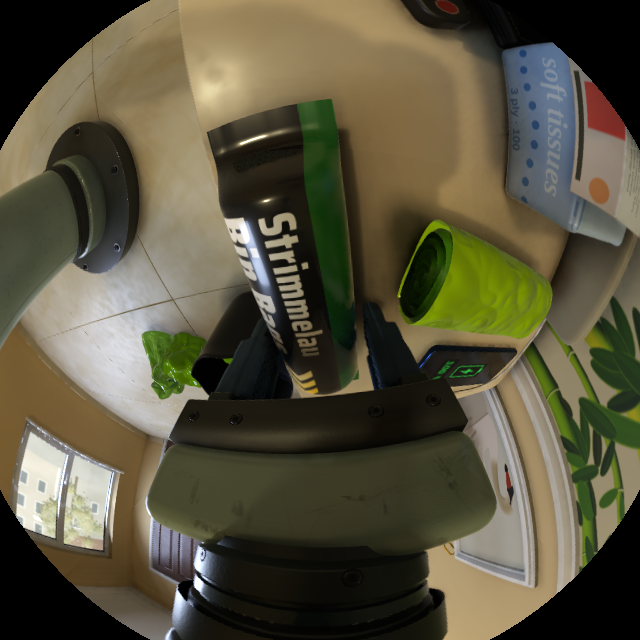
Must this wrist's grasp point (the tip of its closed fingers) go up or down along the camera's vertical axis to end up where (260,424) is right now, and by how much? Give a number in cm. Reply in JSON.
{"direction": "down", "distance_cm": 2.7}

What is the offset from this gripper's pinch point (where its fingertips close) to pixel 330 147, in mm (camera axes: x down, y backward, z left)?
(-68, 91, -4)

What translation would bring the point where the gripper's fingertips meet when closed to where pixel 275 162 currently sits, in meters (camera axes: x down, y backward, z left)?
(-0.058, 0.094, 0.015)

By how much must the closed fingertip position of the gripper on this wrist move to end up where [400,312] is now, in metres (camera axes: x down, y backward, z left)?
(-0.011, -0.009, -0.063)

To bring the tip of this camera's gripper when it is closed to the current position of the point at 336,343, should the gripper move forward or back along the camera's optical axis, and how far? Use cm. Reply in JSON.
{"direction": "back", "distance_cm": 4.5}

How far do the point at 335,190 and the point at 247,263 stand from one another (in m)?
0.042

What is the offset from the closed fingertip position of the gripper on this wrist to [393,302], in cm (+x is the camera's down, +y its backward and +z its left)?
(-1.8, -0.2, -5.4)

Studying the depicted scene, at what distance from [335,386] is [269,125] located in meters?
0.143

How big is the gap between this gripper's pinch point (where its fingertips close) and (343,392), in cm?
13.0

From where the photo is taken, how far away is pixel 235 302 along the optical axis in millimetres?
537

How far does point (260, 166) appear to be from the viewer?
61 mm

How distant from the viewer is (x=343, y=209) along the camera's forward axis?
7.4 centimetres

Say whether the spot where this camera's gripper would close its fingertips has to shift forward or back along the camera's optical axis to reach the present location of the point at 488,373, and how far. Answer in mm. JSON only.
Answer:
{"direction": "forward", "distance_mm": 81}

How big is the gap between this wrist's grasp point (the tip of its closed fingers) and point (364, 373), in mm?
97

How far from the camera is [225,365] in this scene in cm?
56.9

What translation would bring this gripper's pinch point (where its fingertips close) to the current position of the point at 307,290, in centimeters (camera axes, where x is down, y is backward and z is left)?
(-1.6, 7.2, 0.5)

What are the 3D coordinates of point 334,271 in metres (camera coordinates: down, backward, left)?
(-0.019, -0.082, -0.006)

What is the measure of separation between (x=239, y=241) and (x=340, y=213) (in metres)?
0.038

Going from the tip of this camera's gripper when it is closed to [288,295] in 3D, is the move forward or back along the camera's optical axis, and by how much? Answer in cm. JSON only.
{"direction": "back", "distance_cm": 7.1}

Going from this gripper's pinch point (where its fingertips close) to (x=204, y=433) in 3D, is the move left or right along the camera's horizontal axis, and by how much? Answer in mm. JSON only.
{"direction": "left", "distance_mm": 37}
